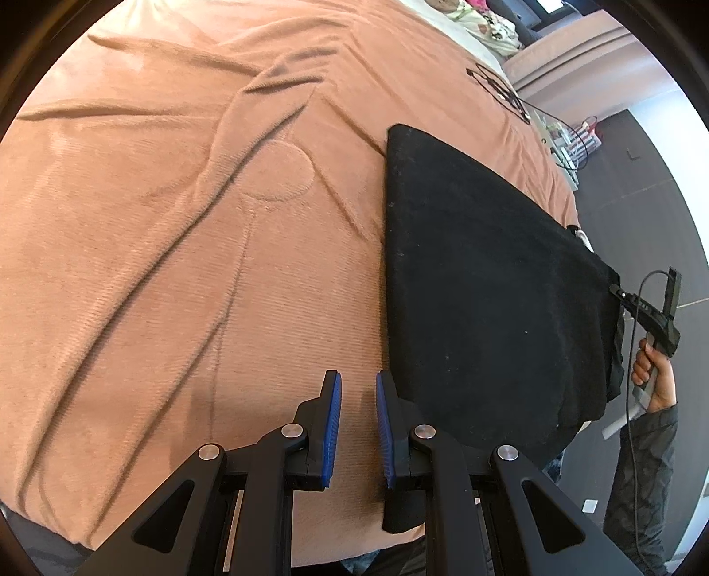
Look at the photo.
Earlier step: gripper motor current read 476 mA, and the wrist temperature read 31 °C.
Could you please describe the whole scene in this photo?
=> A wide-angle view from a gripper looks down on a soft, peach-orange cover with a piece of black fabric lying across its right side. At the right, a hand in a dark sleeve holds another gripper device with a cable, close to the edge of the black fabric. A grey floor and some cluttered items can be seen in the background.
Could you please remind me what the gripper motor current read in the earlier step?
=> The gripper motor current read 476 mA.
What is the depth value of point (242, 383) (metres)? Format: JSON
=> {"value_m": 0.110}
How big is the depth gap between point (449, 113) and point (458, 280) (metres)? Format: JSON
=> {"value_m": 0.106}
Is the distance from the camera to point (227, 120) greater than the distance to the brown blanket at (177, 221)? Format: JSON
=> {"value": true}
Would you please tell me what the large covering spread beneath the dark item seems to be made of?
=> It seems to be made of a soft, plush fabric.
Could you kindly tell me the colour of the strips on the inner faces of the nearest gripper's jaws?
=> The strips are blue.
